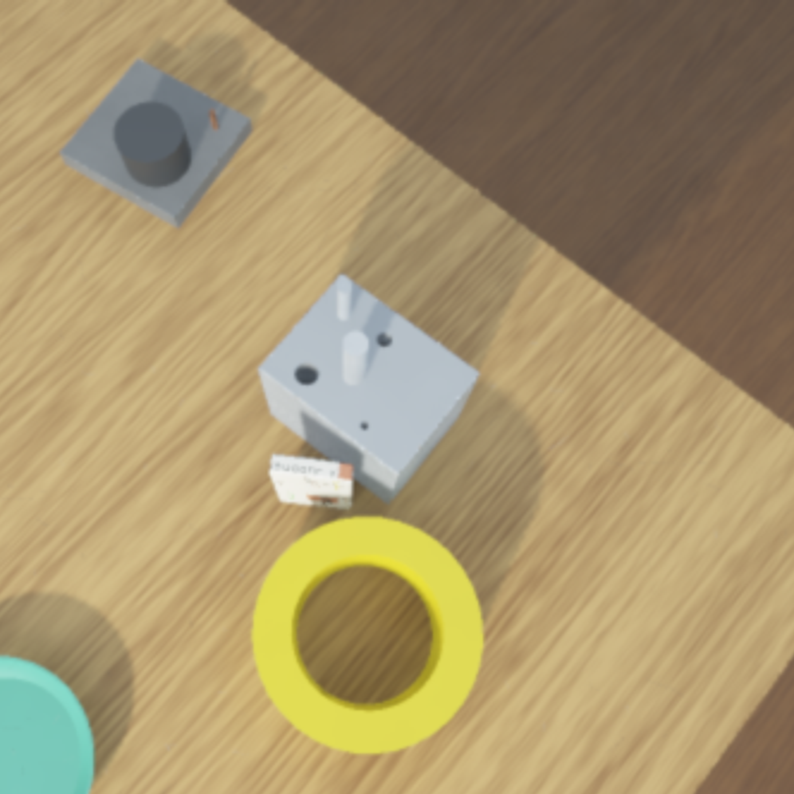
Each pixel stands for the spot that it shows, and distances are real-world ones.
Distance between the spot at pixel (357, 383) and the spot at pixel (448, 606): 12.0 cm
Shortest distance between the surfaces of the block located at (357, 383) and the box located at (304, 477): 0.9 cm
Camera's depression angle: 70°
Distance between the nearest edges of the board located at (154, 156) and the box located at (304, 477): 18.5 cm
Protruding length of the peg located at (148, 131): 2.5 cm
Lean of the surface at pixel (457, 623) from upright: 90°
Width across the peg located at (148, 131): 4.3 cm
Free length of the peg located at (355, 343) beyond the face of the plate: 3.9 cm
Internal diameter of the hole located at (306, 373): 1.3 cm
